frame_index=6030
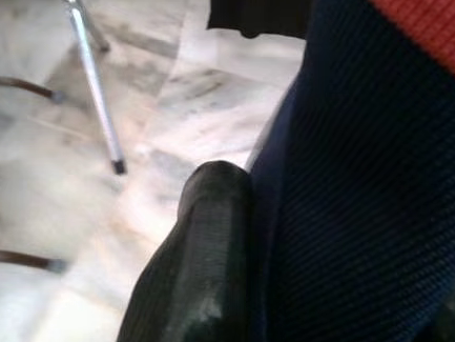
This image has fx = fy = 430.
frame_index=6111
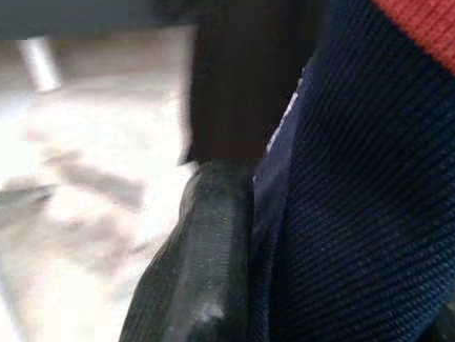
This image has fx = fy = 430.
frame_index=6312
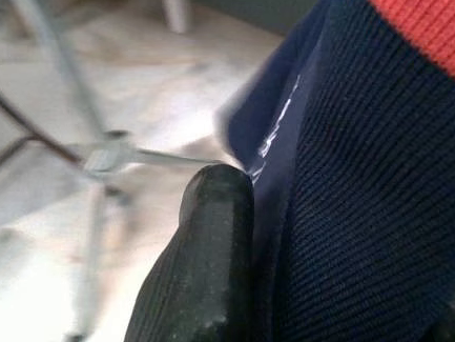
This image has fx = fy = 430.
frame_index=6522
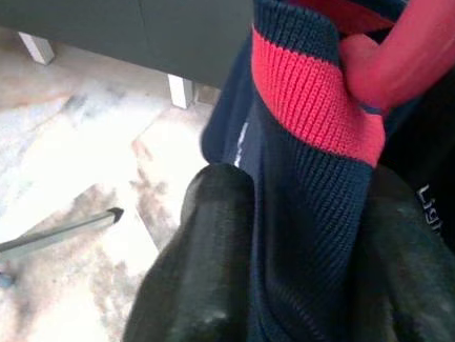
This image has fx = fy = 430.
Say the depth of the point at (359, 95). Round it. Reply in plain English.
The point at (359, 95) appears at a camera distance of 6 cm.
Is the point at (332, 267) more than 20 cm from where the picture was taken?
No.
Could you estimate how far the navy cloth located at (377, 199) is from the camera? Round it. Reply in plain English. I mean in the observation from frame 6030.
In camera coordinates, the navy cloth located at (377, 199) has a depth of 6 cm.
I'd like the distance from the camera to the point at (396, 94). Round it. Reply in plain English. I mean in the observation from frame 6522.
Seen from the camera, the point at (396, 94) lies at a depth of 6 cm.
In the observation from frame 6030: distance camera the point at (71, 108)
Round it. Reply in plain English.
The distance between the lens and the point at (71, 108) is 105 cm.
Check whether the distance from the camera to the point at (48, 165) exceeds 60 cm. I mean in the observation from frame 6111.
Yes.
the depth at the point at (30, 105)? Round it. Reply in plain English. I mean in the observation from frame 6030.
The distance between the camera and the point at (30, 105) comes out to 105 cm.
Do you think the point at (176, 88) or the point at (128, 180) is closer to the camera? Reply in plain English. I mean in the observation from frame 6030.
For the point at (176, 88) versus the point at (128, 180), closer to the camera is the point at (128, 180).
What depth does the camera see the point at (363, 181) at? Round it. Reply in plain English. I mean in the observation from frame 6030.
From the lens, the point at (363, 181) is about 6 cm away.
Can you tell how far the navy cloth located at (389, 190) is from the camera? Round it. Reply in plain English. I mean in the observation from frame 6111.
The navy cloth located at (389, 190) sits 5 cm from the camera.
